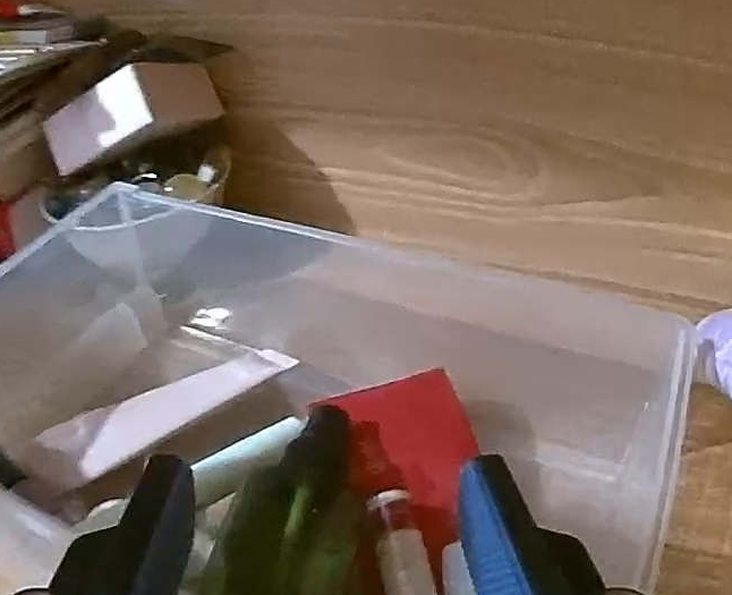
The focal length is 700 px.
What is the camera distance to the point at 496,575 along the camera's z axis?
9.6 centimetres

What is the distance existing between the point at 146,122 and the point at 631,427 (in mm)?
262

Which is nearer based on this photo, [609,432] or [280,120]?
[609,432]

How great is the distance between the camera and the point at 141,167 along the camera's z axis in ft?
1.188

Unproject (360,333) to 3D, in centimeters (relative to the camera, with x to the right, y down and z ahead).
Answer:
(-0.2, 1.5, 29.3)

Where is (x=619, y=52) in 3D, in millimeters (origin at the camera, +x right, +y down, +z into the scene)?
(118, -113, 296)

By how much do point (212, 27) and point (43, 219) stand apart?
148 millimetres

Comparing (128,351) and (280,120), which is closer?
(128,351)

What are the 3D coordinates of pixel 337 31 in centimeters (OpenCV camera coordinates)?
(-1.4, -13.7, 34.3)

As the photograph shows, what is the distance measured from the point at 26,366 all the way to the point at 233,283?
0.328 feet

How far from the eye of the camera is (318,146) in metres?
0.385

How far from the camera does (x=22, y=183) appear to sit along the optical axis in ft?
1.176

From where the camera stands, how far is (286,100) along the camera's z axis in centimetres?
37.7

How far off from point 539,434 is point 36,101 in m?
0.311

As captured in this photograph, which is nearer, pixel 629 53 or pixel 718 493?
pixel 718 493

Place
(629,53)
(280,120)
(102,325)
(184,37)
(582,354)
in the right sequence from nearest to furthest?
(582,354) < (629,53) < (102,325) < (184,37) < (280,120)

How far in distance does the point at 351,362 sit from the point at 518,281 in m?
0.090

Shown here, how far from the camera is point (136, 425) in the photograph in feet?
0.887

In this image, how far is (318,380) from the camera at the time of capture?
0.301 metres

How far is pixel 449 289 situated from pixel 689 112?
6.05 inches

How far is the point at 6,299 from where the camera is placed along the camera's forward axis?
0.854 ft

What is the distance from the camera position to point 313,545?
0.637 feet

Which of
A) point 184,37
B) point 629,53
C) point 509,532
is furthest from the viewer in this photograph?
point 184,37
